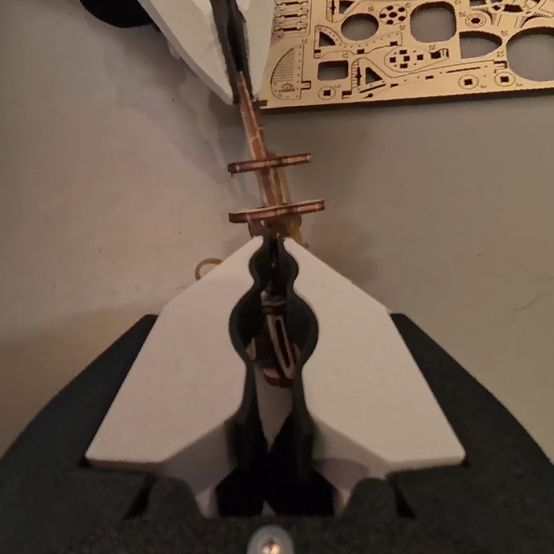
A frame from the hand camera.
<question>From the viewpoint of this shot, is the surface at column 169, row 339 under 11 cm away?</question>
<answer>yes</answer>
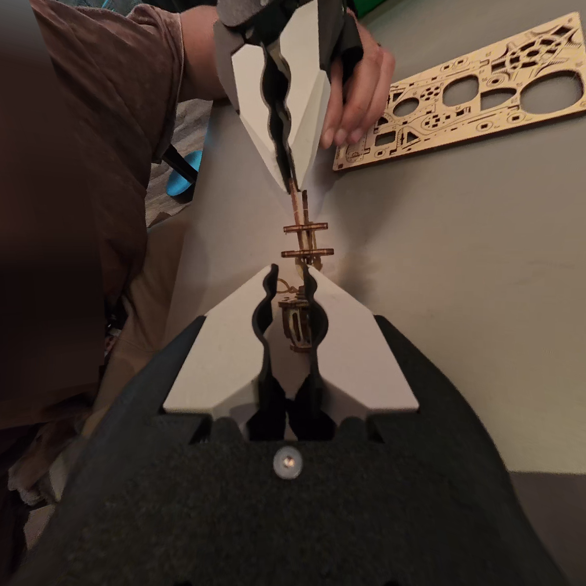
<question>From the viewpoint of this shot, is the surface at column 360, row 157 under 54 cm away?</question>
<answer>yes</answer>
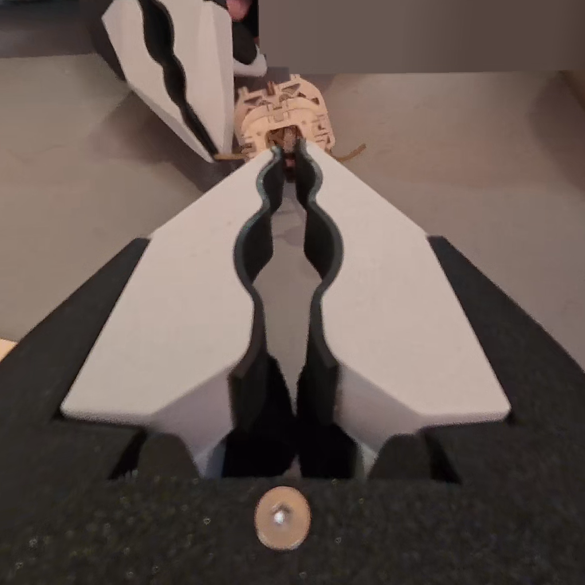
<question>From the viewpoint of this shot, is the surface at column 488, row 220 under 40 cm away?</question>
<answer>yes</answer>
